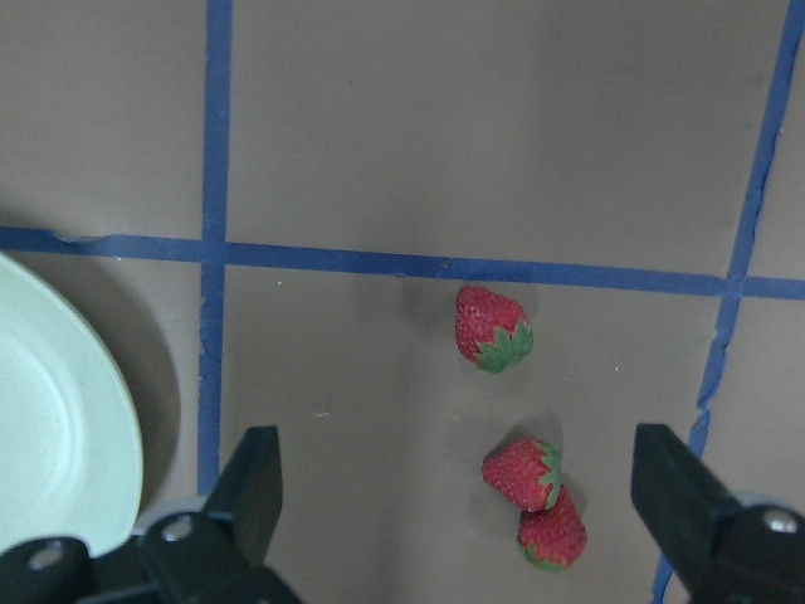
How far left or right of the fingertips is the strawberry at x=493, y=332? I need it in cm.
right by 2.0 cm
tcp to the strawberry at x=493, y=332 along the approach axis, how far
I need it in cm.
8.7 cm
